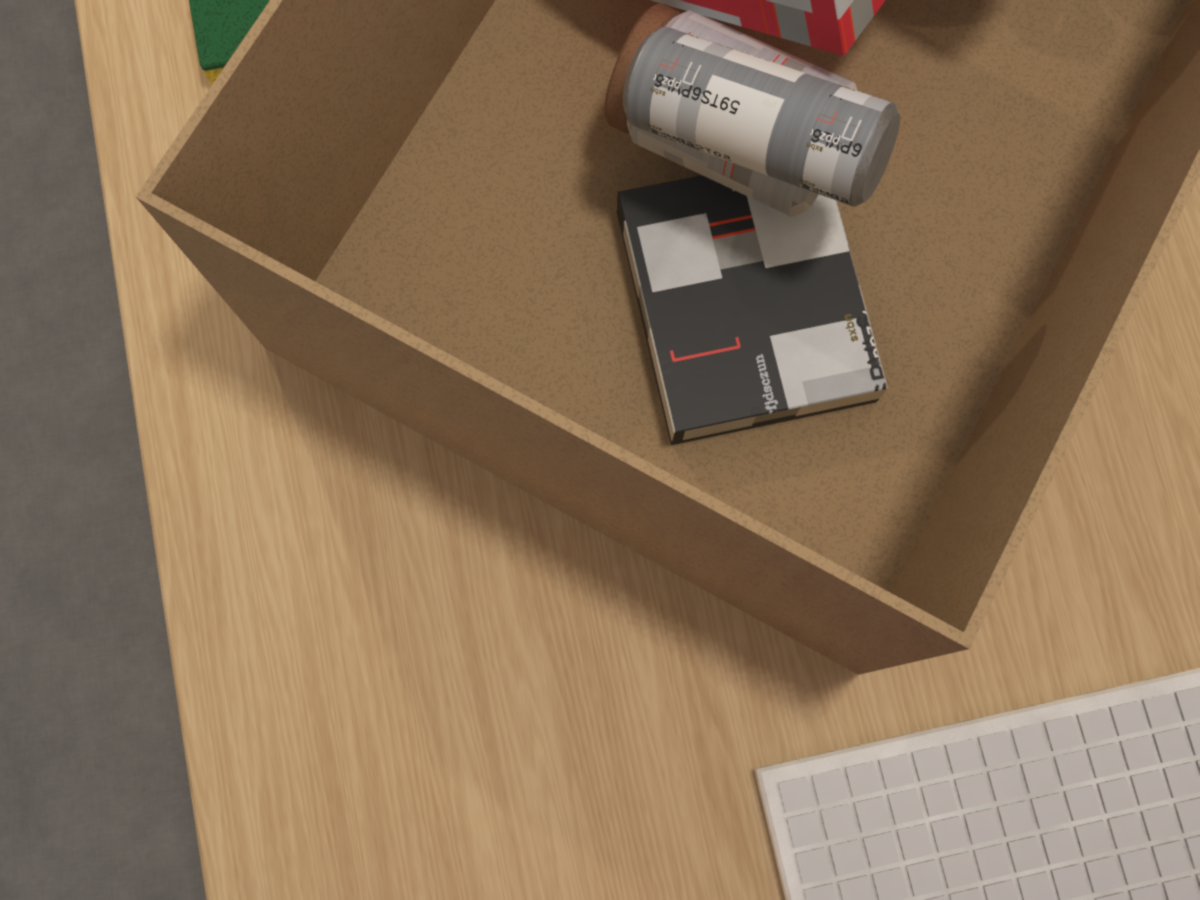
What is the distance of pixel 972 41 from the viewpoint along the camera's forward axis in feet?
2.65

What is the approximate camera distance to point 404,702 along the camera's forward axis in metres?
0.72

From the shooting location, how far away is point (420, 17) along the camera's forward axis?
0.72 m

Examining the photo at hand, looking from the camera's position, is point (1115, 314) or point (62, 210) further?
point (62, 210)

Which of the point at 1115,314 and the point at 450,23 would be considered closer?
the point at 1115,314

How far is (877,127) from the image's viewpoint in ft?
1.98

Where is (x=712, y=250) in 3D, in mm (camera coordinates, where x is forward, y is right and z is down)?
(740, 66, -117)

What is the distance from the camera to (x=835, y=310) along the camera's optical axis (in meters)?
0.73

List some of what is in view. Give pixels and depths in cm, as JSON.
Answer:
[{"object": "box", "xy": [746, 308], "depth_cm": 73.2}]

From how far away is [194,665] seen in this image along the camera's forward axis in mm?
721

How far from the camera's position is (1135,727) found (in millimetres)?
698

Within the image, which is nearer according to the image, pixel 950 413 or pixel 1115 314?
pixel 1115 314

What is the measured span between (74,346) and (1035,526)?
50.94 inches

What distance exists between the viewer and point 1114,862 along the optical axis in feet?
2.24

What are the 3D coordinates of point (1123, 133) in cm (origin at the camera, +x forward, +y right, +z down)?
(78.9, 32.7, -19.8)

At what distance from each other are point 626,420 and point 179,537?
0.27m

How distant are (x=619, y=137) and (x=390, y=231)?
154mm

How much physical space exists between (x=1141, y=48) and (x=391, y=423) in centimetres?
53.0
